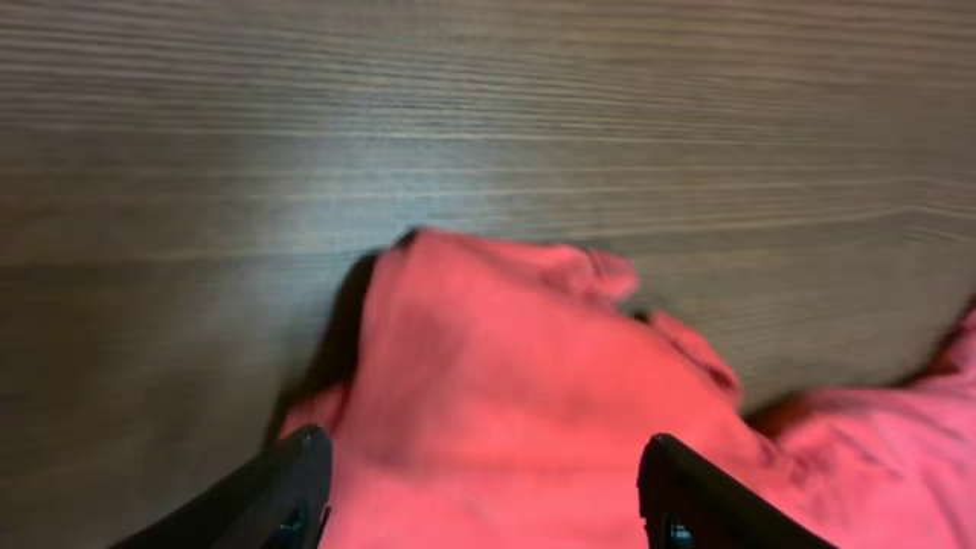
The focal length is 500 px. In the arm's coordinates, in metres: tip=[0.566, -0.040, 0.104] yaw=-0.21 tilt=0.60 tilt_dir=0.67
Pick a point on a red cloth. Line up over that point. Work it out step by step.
Red cloth: at (499, 412)
Where the gripper would land: (387, 368)
Offset right in the picture: about 0.041 m
Offset up in the picture: about -0.019 m
Picture right, in the arm's axes = (cos(yaw), sin(yaw)) = (cos(-0.21), sin(-0.21)) = (0.978, -0.208)
Picture up, in the arm's axes = (-sin(yaw), cos(yaw)) = (0.208, 0.978)
Move = offset right * picture right + offset up * picture up = 0.041 * (0.978, -0.208) + (-0.019) * (0.208, 0.978) = (0.036, -0.027) m
Target = tip + move = (0.566, -0.040) + (0.036, -0.027) = (0.602, -0.067) m
Length of the move = sqrt(0.036^2 + (-0.027)^2) = 0.045 m
Lined up to begin with (within 0.02 m)? 0.045 >= 0.02, so no
